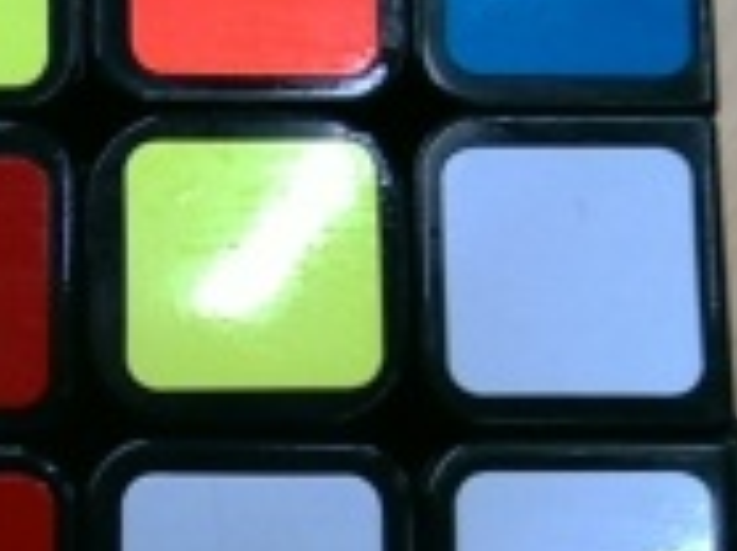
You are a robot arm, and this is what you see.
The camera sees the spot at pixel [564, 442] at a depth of 3.1 in.
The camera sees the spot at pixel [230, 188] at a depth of 3.0 in.
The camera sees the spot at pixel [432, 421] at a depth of 3.1 in.
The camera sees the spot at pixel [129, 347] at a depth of 2.9 in.
